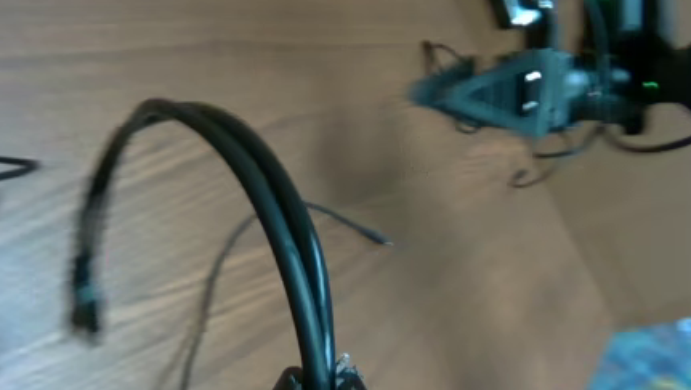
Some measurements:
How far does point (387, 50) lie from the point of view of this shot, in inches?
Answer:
31.8 in
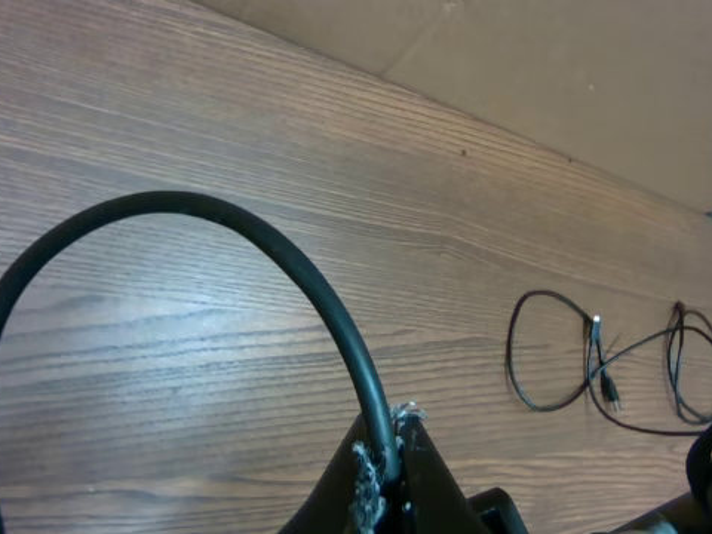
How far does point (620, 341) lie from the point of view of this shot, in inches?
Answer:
23.9 in
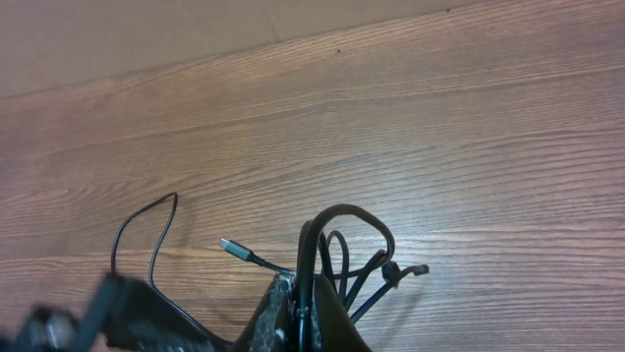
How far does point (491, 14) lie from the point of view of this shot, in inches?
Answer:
20.2 in
